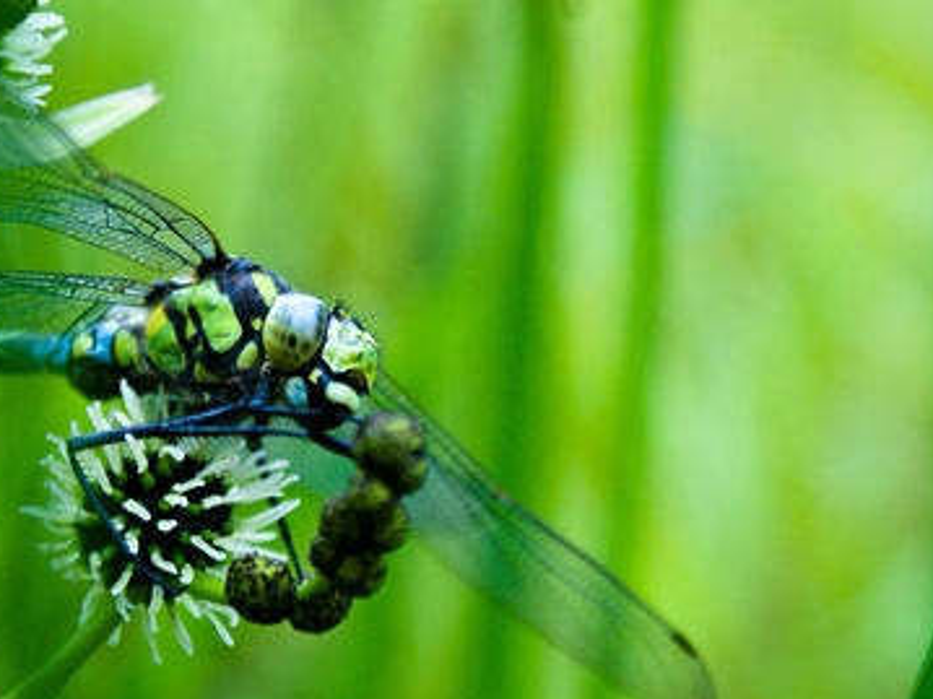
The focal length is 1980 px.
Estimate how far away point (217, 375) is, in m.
0.16
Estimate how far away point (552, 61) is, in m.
0.17
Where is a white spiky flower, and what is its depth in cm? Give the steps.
Location: (162, 518)
Edge pixels: (50, 479), (271, 554)
Apparent size = √((271 − 50)² + (554 − 479)²) = 233 px
Actual size ≈ 1.7 cm
Depth = focal length × actual size / apparent size = 1980 × 1.7 / 233 = 14.4 cm
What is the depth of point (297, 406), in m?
0.16
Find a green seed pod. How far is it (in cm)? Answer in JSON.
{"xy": [391, 450], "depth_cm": 11.5}
